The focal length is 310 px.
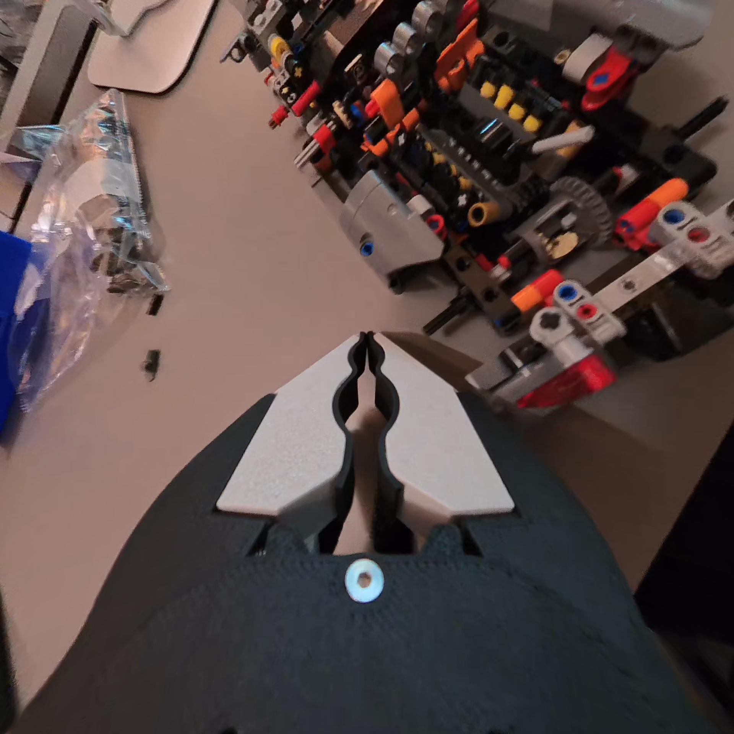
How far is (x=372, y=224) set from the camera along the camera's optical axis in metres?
0.113

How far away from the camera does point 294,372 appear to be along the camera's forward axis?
172 millimetres

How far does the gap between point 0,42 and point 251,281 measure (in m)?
4.957

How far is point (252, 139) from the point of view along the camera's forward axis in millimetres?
210

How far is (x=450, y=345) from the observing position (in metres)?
0.141

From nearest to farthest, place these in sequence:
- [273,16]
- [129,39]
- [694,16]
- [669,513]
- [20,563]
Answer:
[694,16]
[669,513]
[273,16]
[20,563]
[129,39]

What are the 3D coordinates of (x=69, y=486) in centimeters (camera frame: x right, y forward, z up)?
(-23.4, 24.2, -9.3)

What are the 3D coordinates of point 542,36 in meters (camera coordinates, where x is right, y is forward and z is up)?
(0.064, 0.112, 0.120)

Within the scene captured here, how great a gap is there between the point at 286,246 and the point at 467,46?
0.122m

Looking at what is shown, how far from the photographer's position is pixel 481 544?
5.8 cm

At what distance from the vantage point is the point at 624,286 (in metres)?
0.097

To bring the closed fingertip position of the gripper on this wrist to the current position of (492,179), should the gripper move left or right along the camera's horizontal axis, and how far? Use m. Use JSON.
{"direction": "right", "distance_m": 0.046}

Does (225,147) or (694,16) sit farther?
(225,147)

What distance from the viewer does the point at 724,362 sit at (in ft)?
0.341

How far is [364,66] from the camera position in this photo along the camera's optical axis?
0.415 feet

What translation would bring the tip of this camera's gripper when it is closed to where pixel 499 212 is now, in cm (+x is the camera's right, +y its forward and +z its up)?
(4.7, -4.3, 3.9)

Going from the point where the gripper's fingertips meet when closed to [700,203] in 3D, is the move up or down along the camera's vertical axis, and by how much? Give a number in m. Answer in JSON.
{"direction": "up", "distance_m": 0.044}

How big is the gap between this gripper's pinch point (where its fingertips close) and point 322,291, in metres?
0.042

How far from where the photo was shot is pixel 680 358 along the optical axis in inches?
4.24

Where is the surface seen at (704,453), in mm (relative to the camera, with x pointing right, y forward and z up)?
(113, 103, -29)

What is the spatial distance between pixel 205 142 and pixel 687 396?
0.317 m

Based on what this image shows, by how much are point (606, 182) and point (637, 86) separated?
6.5 cm

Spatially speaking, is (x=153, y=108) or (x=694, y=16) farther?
(x=153, y=108)

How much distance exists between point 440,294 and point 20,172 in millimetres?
420

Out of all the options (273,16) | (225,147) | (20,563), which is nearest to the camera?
(273,16)

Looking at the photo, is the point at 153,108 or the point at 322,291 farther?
the point at 153,108

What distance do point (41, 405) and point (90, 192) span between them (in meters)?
0.188
